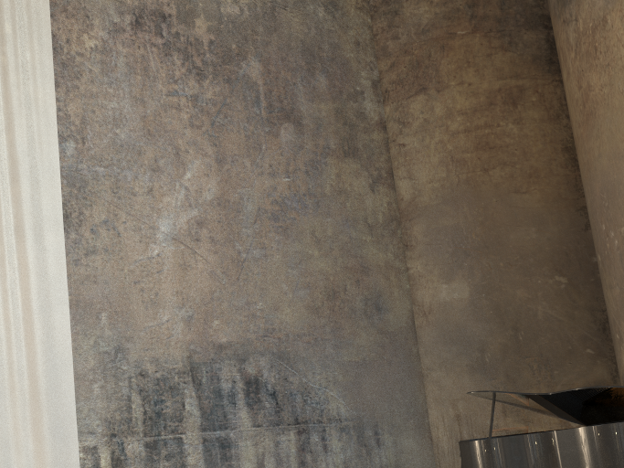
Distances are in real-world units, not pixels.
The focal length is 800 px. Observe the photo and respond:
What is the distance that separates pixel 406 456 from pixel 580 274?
2.72 metres

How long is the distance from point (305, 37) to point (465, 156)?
7.21 ft

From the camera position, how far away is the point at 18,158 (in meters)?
6.51

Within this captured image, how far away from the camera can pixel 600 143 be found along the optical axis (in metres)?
7.42

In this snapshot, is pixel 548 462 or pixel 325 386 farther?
pixel 325 386

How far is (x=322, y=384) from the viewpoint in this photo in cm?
782

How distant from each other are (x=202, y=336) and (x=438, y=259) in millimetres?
2982

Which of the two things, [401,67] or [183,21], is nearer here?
[183,21]

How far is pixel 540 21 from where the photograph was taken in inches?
377

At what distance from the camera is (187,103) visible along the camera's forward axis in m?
7.90

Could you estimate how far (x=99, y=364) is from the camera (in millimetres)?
6537

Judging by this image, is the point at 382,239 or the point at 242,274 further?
the point at 382,239

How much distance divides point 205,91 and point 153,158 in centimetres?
100

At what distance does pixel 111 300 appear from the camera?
6785 mm

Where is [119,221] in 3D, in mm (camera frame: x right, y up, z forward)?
(-1691, 104, 7066)

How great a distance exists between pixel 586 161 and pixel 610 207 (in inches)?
28.7

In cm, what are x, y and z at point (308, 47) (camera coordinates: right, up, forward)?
(-4, 204, 911)

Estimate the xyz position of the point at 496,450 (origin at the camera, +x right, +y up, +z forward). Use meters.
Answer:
(1.26, -1.47, 5.37)

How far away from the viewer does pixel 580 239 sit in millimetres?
8818

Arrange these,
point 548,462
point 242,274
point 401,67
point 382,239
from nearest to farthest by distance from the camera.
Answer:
point 548,462
point 242,274
point 382,239
point 401,67

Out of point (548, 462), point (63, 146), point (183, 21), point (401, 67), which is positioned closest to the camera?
point (548, 462)

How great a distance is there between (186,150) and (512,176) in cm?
360

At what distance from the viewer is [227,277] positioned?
7.55m
